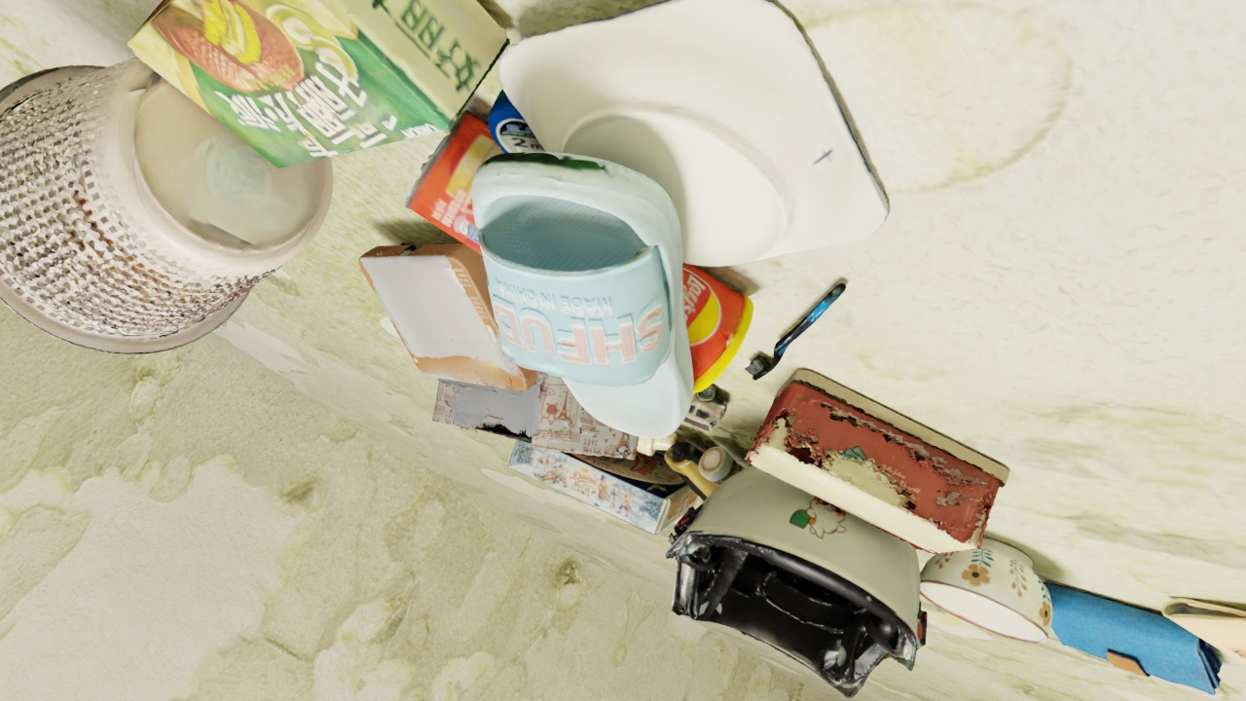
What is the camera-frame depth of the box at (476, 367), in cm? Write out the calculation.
Opposite edges: (360, 258), (633, 456)
True span across the view ≈ 30.5 cm
Apparent span = √((633 − 360)² + (456 − 258)²) = 337 px
Focal length ≈ 890 px
Depth = focal length × true span / apparent span = 890 × 30.5 / 337 = 80.5 cm
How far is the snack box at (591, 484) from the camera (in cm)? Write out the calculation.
Opposite edges: (516, 441), (680, 517)
True span across the view ≈ 20.5 cm
Apparent span = √((680 − 516)² + (517 − 441)²) = 181 px
Depth = focal length × true span / apparent span = 890 × 20.5 / 181 = 100.8 cm
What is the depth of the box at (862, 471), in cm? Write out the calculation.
Opposite edges: (769, 408), (988, 518)
True span across the view ≈ 18.0 cm
Apparent span = √((988 − 769)² + (518 − 408)²) = 245 px
Depth = focal length × true span / apparent span = 890 × 18.0 / 245 = 65.4 cm
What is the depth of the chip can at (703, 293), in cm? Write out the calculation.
Opposite edges: (432, 154), (735, 357)
True span across the view ≈ 22.5 cm
Apparent span = √((735 − 432)² + (357 − 154)²) = 365 px
Depth = focal length × true span / apparent span = 890 × 22.5 / 365 = 54.9 cm
